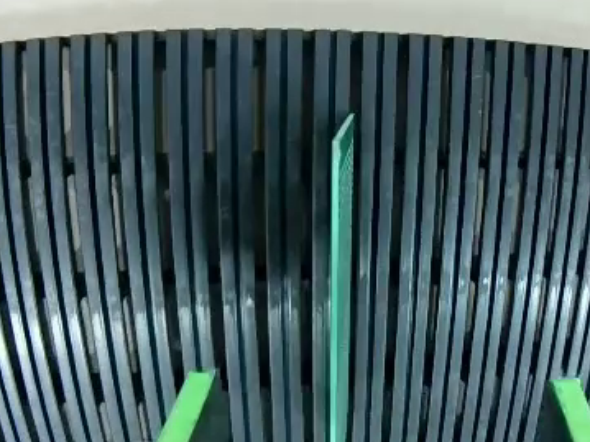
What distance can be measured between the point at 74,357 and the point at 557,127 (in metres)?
0.200

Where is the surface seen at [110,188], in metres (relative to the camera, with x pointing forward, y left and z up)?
(0.193, 0.063, 0.011)

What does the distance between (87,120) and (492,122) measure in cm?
13.9

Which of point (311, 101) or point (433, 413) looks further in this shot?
point (433, 413)

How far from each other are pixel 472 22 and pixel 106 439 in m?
0.219

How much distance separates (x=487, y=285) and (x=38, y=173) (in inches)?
6.60

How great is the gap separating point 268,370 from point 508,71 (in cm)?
14.2

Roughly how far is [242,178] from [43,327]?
0.093 meters

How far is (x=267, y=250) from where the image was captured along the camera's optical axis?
20.2cm

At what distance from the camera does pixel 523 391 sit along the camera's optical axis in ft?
0.755

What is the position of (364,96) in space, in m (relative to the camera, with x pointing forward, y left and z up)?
(0.192, -0.022, 0.042)

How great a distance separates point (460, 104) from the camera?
195 millimetres

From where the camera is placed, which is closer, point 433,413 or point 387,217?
point 387,217

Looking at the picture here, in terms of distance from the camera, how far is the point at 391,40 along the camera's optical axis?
0.187 meters

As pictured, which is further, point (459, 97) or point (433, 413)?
point (433, 413)

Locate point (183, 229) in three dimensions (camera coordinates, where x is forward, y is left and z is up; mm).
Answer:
(197, 38, -3)

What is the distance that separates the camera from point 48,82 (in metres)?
0.179

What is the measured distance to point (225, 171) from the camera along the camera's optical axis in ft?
0.634

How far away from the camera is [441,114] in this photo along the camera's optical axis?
0.199m

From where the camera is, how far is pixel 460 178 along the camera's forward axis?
8.07 inches

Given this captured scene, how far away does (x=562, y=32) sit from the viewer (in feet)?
0.700
